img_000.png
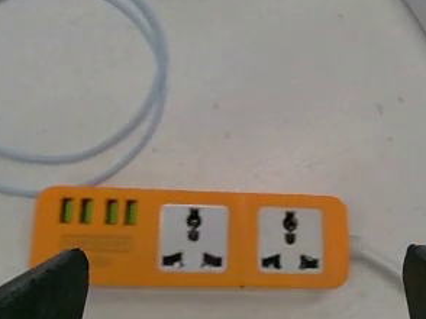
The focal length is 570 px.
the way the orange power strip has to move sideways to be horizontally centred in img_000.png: right.
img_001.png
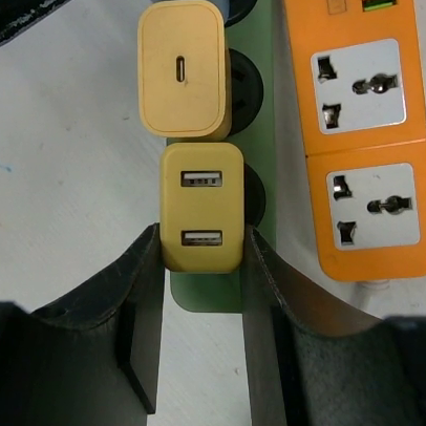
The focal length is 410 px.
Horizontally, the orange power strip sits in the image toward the right.
